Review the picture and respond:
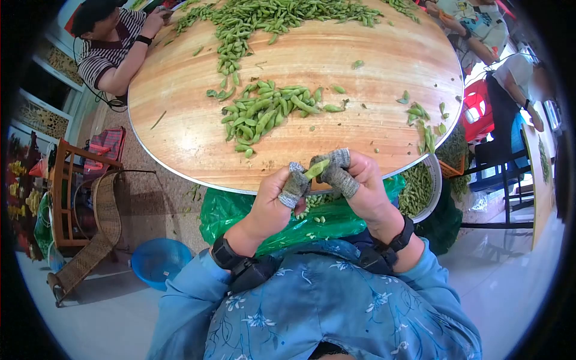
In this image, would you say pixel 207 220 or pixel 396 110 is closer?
pixel 396 110

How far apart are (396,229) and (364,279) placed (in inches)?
3.25

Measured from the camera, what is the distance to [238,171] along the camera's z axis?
30.5 centimetres

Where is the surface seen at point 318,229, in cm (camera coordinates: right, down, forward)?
(7.4, 12.3, 41.3)

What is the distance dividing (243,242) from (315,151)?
0.178m

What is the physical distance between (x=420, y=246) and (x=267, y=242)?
1.080 feet

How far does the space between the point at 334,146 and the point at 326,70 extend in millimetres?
163

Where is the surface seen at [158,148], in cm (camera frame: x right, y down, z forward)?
(-28.7, -6.4, 33.6)

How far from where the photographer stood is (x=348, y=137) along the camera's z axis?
29.4cm

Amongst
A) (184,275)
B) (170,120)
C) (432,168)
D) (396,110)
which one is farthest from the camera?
(432,168)

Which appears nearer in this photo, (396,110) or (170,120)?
(396,110)

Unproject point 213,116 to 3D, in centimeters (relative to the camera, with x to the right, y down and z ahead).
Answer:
(-14.4, -11.9, 32.9)

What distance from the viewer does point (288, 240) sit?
0.401 m

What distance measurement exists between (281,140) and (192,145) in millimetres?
174

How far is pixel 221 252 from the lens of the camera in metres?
0.226

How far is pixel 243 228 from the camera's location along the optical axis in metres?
0.227

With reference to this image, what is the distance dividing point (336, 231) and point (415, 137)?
266mm

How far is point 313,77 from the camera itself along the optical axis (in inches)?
12.57

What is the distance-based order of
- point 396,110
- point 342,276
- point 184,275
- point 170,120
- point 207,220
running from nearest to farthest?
point 342,276 → point 184,275 → point 396,110 → point 170,120 → point 207,220

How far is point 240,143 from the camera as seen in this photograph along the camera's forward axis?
0.308 m

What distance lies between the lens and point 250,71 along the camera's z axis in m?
0.336

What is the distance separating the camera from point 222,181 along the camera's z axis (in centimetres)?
30.4

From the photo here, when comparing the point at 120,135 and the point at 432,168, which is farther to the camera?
the point at 120,135
